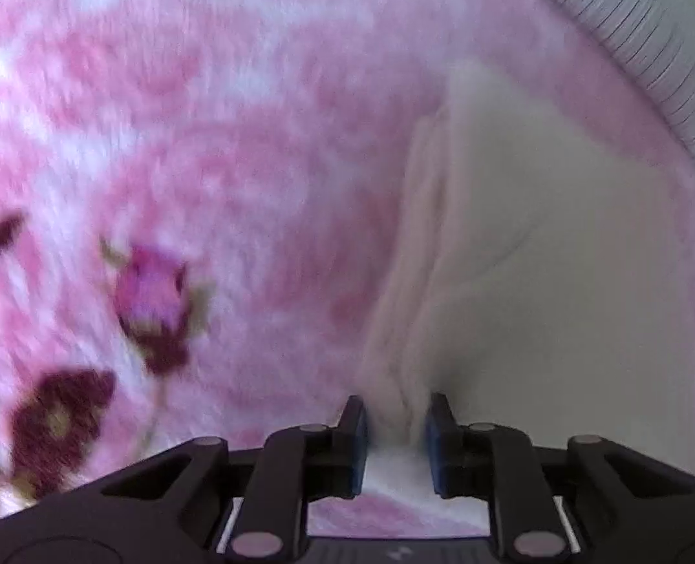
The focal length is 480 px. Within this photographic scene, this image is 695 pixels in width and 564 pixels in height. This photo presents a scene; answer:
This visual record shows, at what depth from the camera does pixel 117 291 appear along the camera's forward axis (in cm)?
16.0

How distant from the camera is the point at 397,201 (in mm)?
250

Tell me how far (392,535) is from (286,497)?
4.82 inches

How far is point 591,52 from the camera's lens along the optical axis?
510 millimetres

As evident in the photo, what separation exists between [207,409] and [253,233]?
75 mm

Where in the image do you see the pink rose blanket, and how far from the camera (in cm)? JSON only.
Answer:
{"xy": [163, 150], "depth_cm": 19.1}

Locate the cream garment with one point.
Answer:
[545,265]

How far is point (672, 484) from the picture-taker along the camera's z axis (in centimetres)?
6.7

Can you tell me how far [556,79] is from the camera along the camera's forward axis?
0.430 m

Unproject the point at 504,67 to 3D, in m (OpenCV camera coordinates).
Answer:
(0.136, -0.193, 0.386)

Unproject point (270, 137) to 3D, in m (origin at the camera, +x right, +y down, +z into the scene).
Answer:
(-0.038, -0.069, 0.224)

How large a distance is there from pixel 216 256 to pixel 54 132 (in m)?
0.089

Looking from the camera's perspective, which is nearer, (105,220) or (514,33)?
(105,220)

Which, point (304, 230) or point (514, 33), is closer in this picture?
point (304, 230)

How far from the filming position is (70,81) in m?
0.177

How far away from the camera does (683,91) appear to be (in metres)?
0.509

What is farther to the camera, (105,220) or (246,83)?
(246,83)

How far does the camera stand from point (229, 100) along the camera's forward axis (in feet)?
0.725
